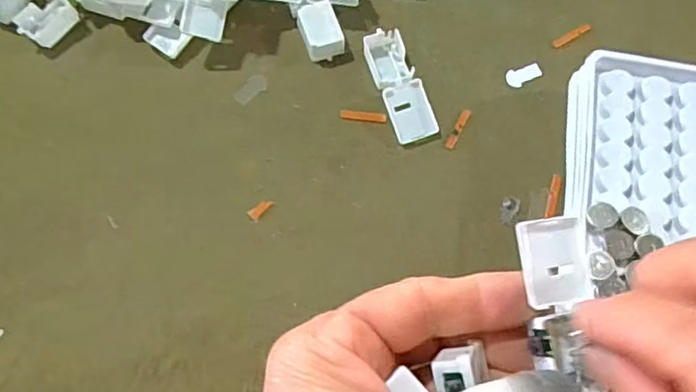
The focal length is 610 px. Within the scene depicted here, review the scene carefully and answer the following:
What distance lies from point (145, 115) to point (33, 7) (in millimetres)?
82

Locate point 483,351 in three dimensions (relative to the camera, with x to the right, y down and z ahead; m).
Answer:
(0.044, 0.050, 0.197)

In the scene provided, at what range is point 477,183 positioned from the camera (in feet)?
0.899

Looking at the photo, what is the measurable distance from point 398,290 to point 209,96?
0.152m

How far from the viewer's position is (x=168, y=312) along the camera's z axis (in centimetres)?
25.5

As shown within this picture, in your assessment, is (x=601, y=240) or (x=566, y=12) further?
(x=566, y=12)

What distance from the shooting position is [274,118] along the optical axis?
286 millimetres

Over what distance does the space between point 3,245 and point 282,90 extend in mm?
141

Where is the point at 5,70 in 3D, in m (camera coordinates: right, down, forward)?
(-0.168, -0.061, 0.297)

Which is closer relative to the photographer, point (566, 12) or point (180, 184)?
point (180, 184)

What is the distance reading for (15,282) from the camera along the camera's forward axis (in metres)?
0.259

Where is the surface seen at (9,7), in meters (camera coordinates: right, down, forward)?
(-0.166, -0.093, 0.298)

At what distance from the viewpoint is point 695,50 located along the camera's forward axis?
11.74 inches

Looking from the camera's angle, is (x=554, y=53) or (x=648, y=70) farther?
(x=554, y=53)

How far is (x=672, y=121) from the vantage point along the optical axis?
10.06 inches

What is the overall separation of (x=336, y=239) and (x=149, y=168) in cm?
9.2

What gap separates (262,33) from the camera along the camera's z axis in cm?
30.3

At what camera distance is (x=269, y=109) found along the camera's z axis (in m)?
0.288

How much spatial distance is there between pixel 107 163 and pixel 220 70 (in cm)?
6.9

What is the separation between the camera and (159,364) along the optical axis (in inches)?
9.74

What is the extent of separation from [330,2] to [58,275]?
17.6cm

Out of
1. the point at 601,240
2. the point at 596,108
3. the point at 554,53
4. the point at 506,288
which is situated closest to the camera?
the point at 506,288

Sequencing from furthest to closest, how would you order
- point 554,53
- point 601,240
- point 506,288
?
point 554,53, point 601,240, point 506,288
